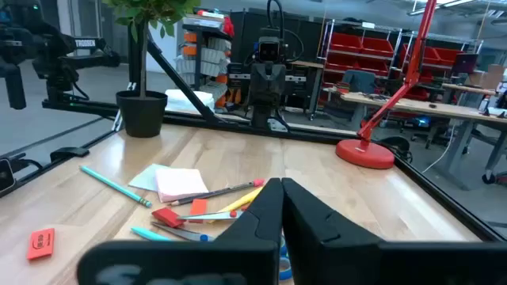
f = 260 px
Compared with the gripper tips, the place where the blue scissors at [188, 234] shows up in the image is lower.
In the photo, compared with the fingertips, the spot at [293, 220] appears lower.
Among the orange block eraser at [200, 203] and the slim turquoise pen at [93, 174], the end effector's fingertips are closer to the orange block eraser.
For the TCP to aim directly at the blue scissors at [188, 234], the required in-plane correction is 4 inches left and 7 inches down.
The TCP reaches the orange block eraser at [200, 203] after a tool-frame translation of 4 inches left, 7 inches down and 9 inches forward.
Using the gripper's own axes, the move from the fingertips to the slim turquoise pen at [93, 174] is 11 inches left, 6 inches down and 11 inches forward.
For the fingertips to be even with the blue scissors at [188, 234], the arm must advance 7 inches.
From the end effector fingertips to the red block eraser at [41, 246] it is 12 inches.
